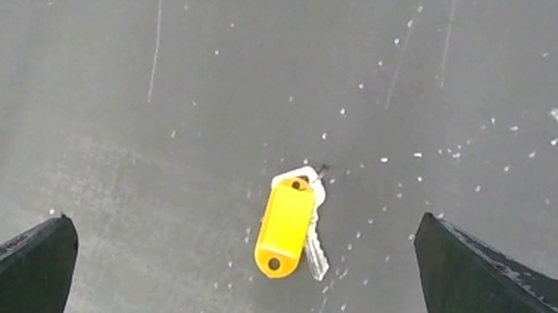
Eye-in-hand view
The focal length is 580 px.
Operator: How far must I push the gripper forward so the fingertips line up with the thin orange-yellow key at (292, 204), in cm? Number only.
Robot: 7.7
